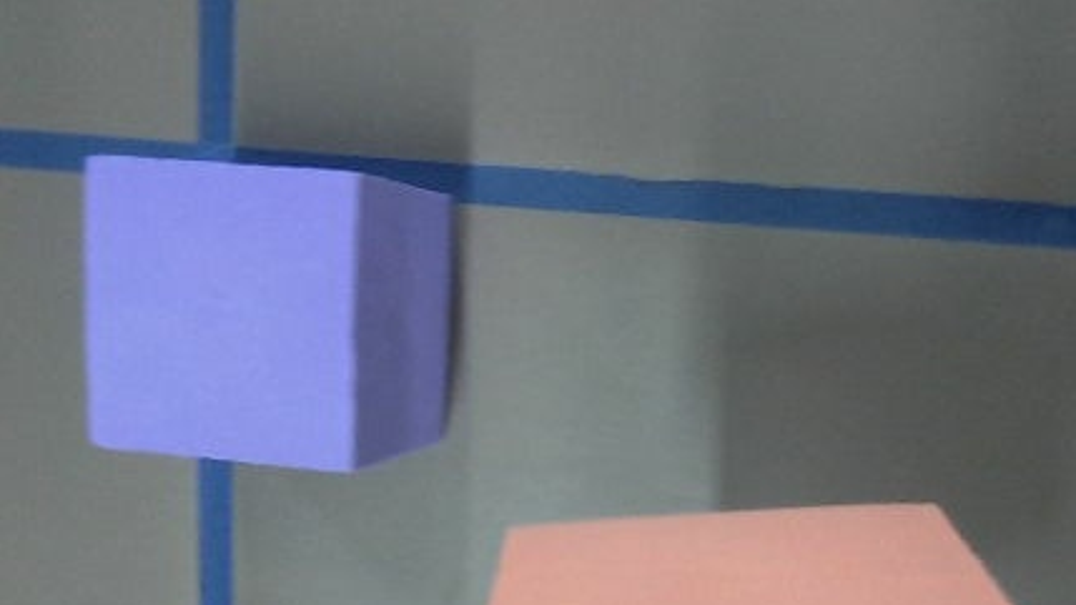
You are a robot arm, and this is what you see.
> Is the purple block seen at 269,302 narrower than 14 cm or not? (yes/no)
yes
> Does the purple block seen at 269,302 have to shift right or left so it's in the horizontal middle of the photo?
right
